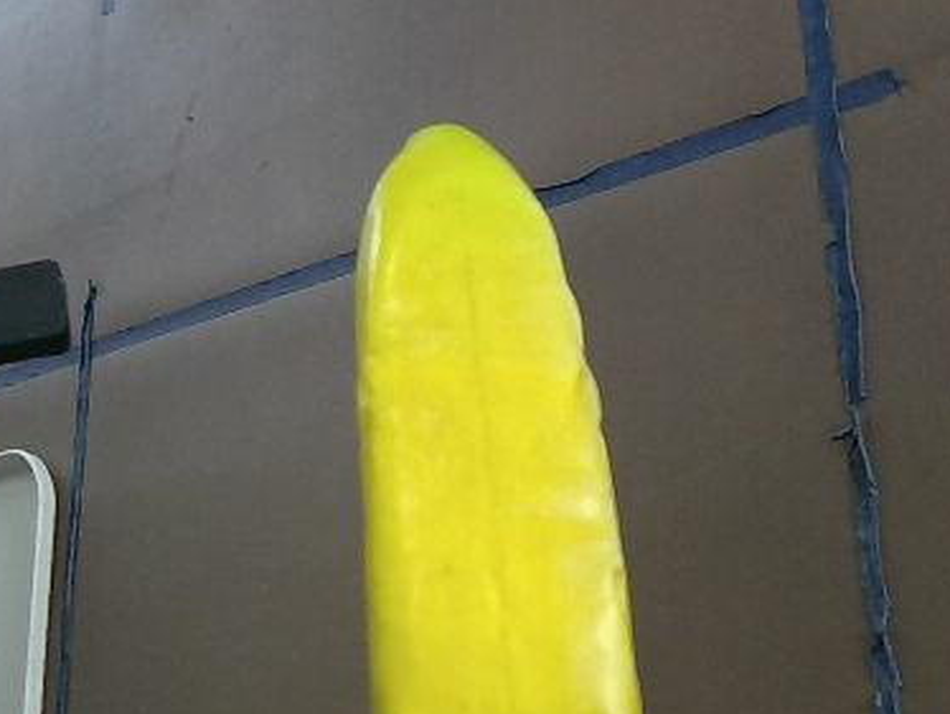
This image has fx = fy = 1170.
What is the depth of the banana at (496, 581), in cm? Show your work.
Real span ≈ 2.8 cm
Endpoints: (368, 591), (624, 573)
Apparent span = √((624 − 368)² + (591 − 573)²) = 257 px
Distance from the camera = focal length × real span / apparent span = 1170 × 2.8 / 257 = 12.7 cm
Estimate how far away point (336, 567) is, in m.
0.485
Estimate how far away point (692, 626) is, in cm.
38.1
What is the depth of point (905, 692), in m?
0.336
